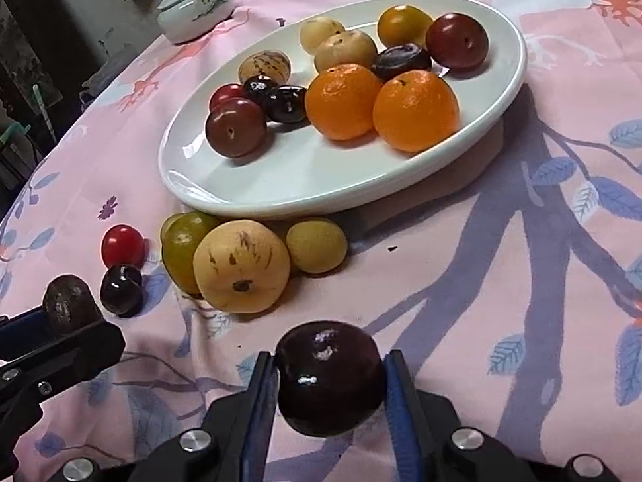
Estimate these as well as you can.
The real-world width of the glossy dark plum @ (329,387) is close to 3 centimetres.
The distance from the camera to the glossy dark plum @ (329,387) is 10 centimetres.
